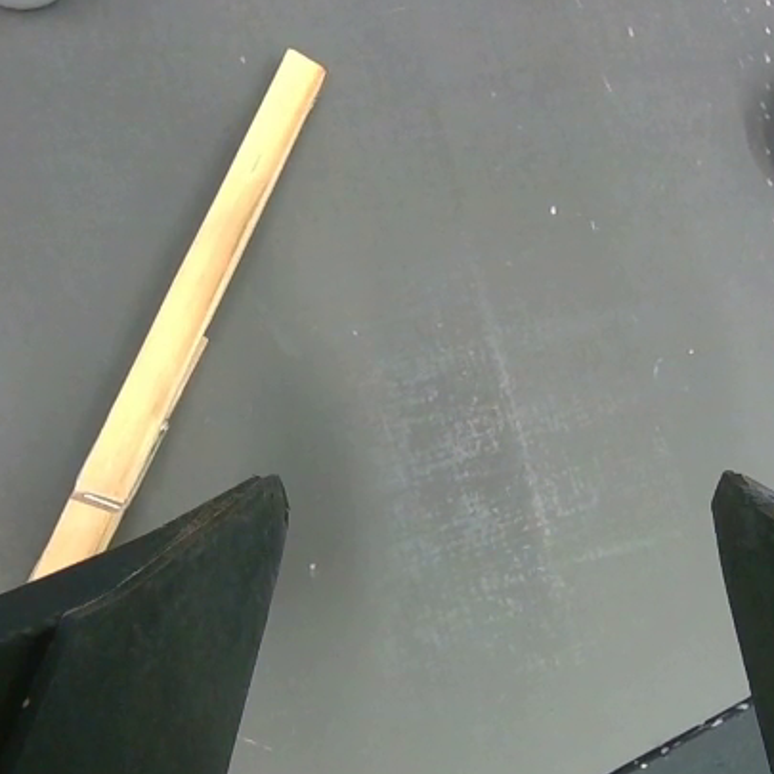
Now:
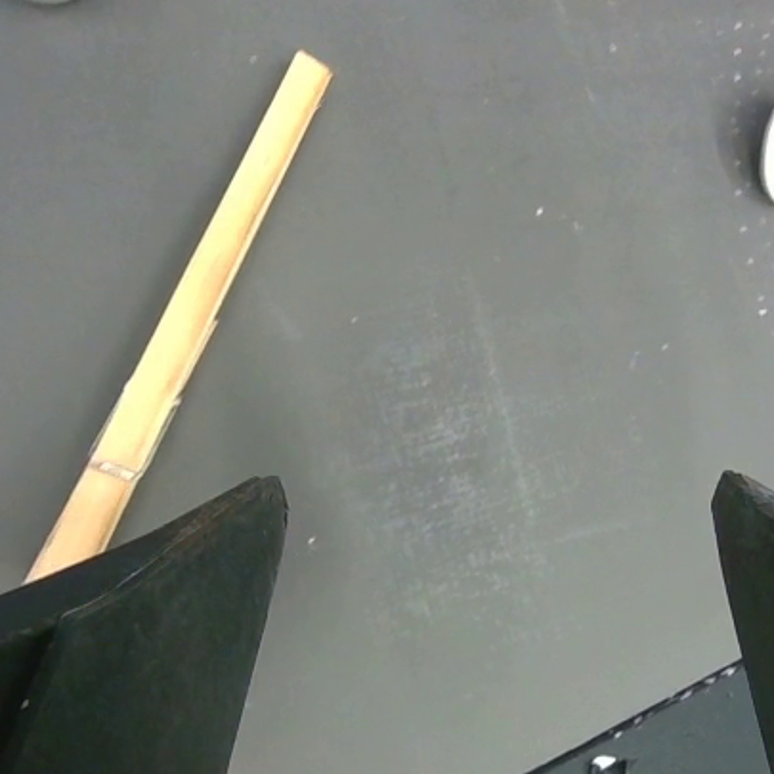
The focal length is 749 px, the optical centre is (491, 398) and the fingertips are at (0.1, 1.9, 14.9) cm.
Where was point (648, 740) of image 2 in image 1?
[676, 771]
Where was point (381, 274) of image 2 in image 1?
[382, 283]
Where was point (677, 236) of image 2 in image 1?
[703, 232]
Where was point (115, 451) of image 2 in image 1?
[99, 481]
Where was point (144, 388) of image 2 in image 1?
[129, 413]
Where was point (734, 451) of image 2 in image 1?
[766, 461]
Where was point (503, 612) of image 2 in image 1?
[518, 638]
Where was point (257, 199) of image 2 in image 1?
[247, 207]
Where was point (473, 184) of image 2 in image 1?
[480, 183]
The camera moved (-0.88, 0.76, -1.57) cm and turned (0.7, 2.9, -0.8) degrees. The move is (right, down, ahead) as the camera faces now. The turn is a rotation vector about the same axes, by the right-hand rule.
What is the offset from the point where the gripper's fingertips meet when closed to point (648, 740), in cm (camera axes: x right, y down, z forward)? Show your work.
Same point in image 1: (676, 771)
Lens distortion: small
Corrected for the turn = (676, 771) rotated by (-0.7, -2.9, 0.8) degrees = (632, 781)
Parallax in y = 781 - 740 = 41 px
Pixels from centre = 781 - 398 = 383 px
Depth = (focal length * move down - pixels from centre * move ahead) / parallax = (749 * 0.76 - 383 * (-1.57)) / 41 = (569.24 - (-601.31)) / 41 = 1170.55 / 41 = 28.5 cm
Right of the camera = (x - centre x) * depth / focal length = (648 - 491) * 28.5 / 749 = 6.0 cm
Down from the camera = (y - centre y) * depth / focal length = (740 - 398) * 28.5 / 749 = 13.0 cm
Offset = (right, down, depth) - fingertips = (6.0, 13.0, 28.5) - (0.1, 1.9, 14.9) = (5.9, 11.1, 13.6) cm
Would closing now pinch that exact spot? no
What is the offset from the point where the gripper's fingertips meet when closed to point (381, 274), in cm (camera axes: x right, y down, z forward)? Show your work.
Same point in image 1: (382, 283)
Lens distortion: small
Corrected for the turn = (382, 283) rotated by (-0.7, -2.9, 0.8) degrees = (345, 290)
Parallax in x = 345 - 381 = -36 px
Pixels from centre = 345 - 491 = -146 px
Depth = (focal length * move right - pixels from centre * move ahead) / parallax = (749 * (-0.88) - (-146) * (-1.57)) / (-36) = (-659.12 - 229.22) / (-36) = -888.34 / (-36) = 24.7 cm
Right of the camera = (x - centre x) * depth / focal length = (381 - 491) * 24.7 / 749 = -3.6 cm
Down from the camera = (y - centre y) * depth / focal length = (274 - 398) * 24.7 / 749 = -4.1 cm
Offset = (right, down, depth) - fingertips = (-3.6, -4.1, 24.7) - (0.1, 1.9, 14.9) = (-3.7, -6.0, 9.8) cm
Would closing now pinch that exact spot? no
